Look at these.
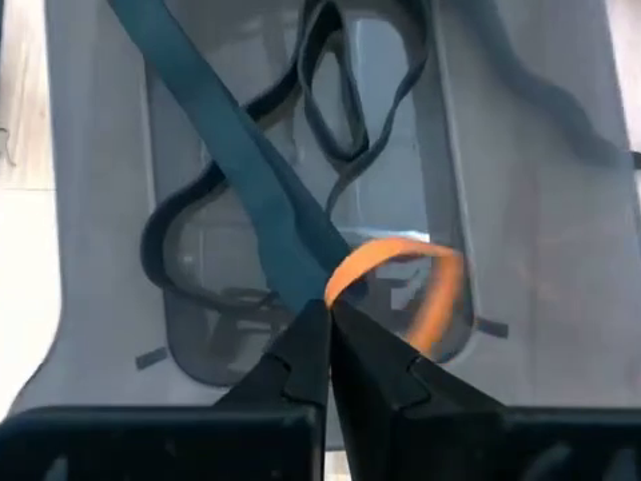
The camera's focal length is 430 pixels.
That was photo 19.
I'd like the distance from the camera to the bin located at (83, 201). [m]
0.176 metres

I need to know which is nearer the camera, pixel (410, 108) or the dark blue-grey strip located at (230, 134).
the dark blue-grey strip located at (230, 134)

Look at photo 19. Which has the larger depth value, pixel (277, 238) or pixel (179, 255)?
pixel (179, 255)

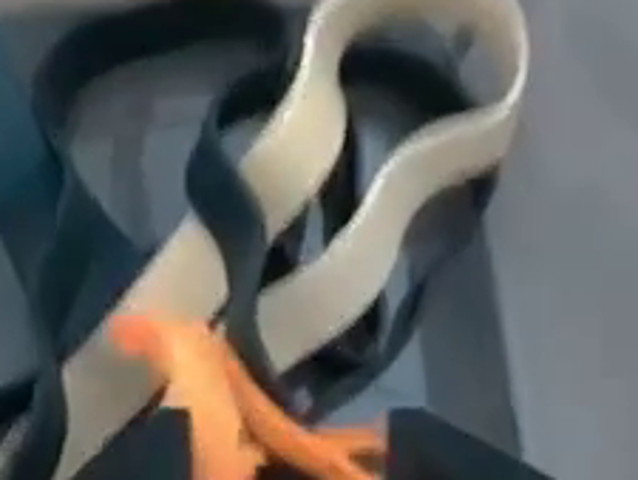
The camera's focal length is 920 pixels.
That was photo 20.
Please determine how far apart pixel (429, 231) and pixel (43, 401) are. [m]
0.083 metres

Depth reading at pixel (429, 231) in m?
0.190 metres

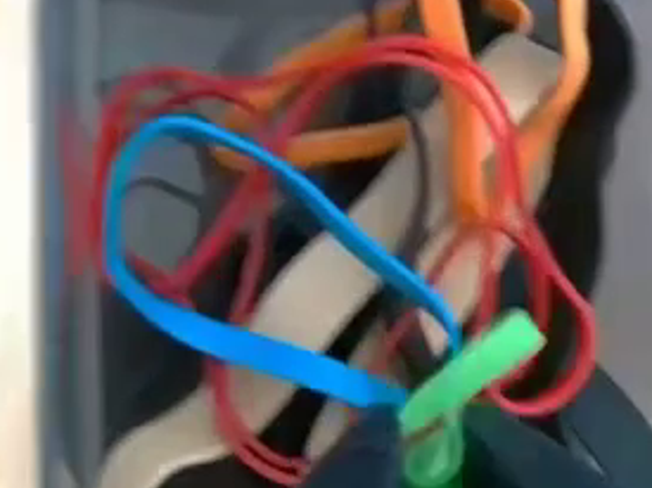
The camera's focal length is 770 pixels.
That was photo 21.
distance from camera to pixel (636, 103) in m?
0.215 metres

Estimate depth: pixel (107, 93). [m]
0.167 metres

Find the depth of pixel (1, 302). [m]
0.155 metres

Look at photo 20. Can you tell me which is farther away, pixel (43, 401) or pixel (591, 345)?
pixel (591, 345)

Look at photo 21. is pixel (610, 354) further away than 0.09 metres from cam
yes

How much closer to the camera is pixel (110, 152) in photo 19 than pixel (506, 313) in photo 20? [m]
0.028 metres

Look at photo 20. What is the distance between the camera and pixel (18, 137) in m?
0.175 metres

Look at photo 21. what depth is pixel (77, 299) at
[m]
0.159 metres

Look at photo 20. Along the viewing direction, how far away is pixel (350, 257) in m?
0.172 metres

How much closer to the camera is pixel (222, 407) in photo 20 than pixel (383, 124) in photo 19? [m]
0.043 metres

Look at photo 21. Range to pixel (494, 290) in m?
0.154 metres

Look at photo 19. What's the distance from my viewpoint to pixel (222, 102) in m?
0.145 metres

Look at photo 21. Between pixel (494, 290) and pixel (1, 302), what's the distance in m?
0.099 metres

